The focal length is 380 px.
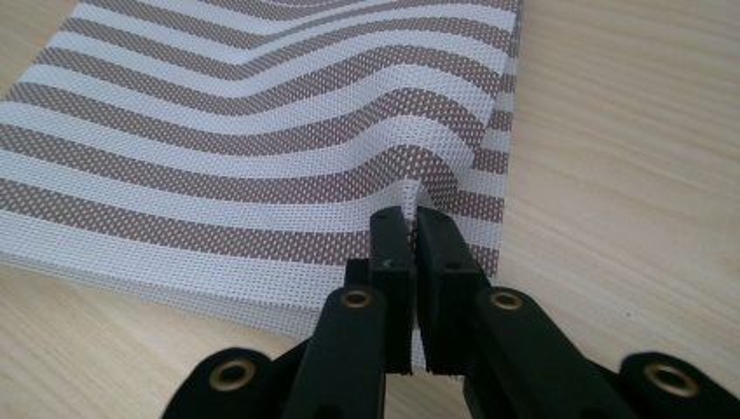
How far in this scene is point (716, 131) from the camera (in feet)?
0.553

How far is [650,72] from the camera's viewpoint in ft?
0.604

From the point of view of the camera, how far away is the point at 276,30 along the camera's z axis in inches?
7.73

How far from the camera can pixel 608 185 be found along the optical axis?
159 mm

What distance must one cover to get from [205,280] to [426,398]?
83 millimetres

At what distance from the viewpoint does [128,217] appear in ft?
0.440

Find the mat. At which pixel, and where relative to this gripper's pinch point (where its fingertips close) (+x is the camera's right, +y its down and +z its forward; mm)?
(262,131), offset (-55, -40, 51)

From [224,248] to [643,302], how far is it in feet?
0.495

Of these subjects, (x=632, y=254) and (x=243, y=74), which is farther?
(x=243, y=74)

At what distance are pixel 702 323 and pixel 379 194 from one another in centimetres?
12.7

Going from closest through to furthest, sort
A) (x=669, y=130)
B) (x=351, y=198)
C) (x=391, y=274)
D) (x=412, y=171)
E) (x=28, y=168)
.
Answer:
(x=391, y=274) < (x=412, y=171) < (x=351, y=198) < (x=28, y=168) < (x=669, y=130)

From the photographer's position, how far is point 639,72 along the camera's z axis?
18.4 cm

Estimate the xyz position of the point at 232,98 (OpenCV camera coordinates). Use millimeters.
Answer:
(-63, -51, 175)

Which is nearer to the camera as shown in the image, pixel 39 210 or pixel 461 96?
pixel 461 96

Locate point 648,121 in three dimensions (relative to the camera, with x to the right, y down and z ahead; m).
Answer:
(0.128, -0.040, 0.172)

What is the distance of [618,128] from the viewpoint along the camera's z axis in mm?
171

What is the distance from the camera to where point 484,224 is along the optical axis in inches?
5.65
